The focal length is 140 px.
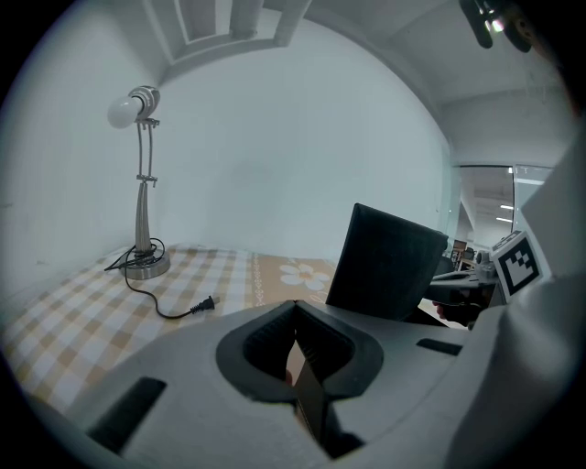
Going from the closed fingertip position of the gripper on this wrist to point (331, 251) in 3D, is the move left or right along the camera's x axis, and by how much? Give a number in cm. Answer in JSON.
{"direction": "right", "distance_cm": 18.7}

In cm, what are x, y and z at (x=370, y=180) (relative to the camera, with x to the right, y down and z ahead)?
(42.3, -29.8, 67.0)

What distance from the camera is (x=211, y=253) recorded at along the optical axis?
1.508 feet

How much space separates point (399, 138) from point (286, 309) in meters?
1.197

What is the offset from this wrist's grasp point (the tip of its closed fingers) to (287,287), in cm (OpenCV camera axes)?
(-2.4, 8.9, 25.3)

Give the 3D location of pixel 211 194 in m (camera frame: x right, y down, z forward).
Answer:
(-0.300, -0.151, 0.458)

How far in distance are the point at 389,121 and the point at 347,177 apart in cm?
59.9

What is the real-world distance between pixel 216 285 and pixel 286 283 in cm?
18.6

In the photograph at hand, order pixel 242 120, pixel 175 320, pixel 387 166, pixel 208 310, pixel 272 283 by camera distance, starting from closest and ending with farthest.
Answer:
pixel 175 320 < pixel 208 310 < pixel 272 283 < pixel 242 120 < pixel 387 166

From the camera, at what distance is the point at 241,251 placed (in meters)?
0.525

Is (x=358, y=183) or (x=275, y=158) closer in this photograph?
(x=275, y=158)

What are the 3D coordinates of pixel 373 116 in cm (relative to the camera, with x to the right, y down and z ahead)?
(47.4, -70.4, 59.8)

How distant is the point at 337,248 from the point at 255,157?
55.8 centimetres

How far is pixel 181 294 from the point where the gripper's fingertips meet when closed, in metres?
0.289

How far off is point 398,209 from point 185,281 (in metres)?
1.150

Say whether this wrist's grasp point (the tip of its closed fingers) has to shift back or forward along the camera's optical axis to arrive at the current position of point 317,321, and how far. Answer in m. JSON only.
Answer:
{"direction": "back", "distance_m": 0.033}

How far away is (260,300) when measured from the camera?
0.285 metres

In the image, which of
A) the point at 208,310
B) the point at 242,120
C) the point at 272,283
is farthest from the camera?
the point at 242,120

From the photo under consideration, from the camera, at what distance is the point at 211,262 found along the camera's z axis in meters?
0.409

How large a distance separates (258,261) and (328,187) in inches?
17.23

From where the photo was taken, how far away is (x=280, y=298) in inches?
12.13

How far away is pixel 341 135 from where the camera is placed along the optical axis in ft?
1.846

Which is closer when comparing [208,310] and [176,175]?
[208,310]

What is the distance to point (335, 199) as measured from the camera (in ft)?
2.036

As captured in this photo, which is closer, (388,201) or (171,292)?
(171,292)

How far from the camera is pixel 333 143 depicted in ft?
1.835

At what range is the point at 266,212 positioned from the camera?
0.537m
